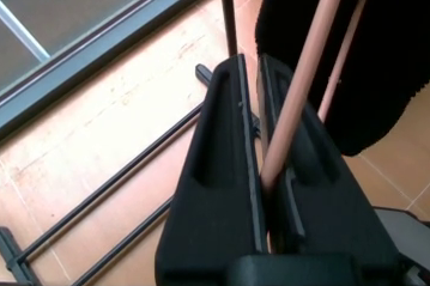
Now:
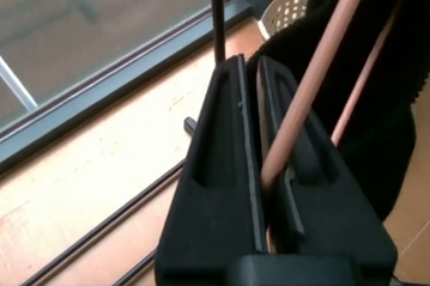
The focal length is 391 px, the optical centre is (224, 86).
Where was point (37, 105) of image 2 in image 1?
[49, 58]
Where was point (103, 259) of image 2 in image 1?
[122, 207]
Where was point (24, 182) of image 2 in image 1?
[41, 136]
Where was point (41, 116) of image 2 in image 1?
[51, 69]
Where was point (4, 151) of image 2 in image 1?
[19, 106]
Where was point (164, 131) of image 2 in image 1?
[175, 78]
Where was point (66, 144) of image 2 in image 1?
[79, 97]
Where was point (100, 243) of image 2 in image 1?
[118, 192]
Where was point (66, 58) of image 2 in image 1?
[72, 10]
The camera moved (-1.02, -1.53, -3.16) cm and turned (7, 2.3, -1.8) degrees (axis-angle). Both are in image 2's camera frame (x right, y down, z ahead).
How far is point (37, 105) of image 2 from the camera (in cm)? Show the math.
In image 1: (49, 58)
Lens distortion: small
Corrected for the turn = (49, 58) rotated by (-7, -2.3, 1.8) degrees = (30, 100)
Shift in x = 30 − 37 = -7 px, too small to triangulate
Depth ≈ 128.2 cm
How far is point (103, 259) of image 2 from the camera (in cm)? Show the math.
In image 1: (122, 207)
Lens distortion: small
Corrected for the turn = (122, 207) rotated by (-7, -2.3, 1.8) degrees = (95, 260)
Shift in x = 95 − 103 = -8 px, too small to triangulate
Depth ≈ 108.3 cm
